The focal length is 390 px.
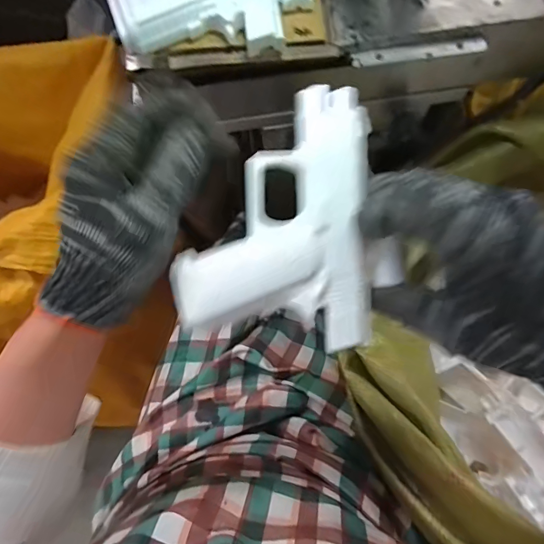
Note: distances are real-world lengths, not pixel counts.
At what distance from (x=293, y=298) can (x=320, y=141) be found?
0.292ft

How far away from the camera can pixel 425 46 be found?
283mm

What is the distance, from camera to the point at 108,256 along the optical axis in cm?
20.0

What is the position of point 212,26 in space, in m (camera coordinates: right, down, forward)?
(-0.039, -0.162, 0.261)

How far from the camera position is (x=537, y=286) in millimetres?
158

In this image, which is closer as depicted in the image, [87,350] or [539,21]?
[87,350]

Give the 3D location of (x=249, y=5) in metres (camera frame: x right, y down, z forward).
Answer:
(-0.014, -0.170, 0.252)

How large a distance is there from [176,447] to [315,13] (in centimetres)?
42.6

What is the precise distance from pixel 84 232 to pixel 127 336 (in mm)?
696

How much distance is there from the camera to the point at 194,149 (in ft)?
0.717

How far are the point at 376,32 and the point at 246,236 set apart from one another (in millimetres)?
186

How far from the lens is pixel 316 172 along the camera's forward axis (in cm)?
21.6

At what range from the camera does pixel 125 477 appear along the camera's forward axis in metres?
0.429

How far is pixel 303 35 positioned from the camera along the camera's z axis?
26.6 cm

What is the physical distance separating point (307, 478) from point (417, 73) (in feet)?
1.221

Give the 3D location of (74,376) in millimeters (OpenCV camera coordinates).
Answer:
(-117, 62, 237)

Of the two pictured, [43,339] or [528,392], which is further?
[528,392]

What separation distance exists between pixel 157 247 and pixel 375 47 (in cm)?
21.8

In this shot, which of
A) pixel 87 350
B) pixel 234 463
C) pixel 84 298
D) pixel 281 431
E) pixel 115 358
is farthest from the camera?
pixel 115 358

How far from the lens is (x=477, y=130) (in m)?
0.372

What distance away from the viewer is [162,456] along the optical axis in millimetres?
429

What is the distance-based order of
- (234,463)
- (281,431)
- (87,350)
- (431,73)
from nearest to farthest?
(87,350) → (431,73) → (234,463) → (281,431)

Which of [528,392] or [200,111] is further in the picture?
[528,392]
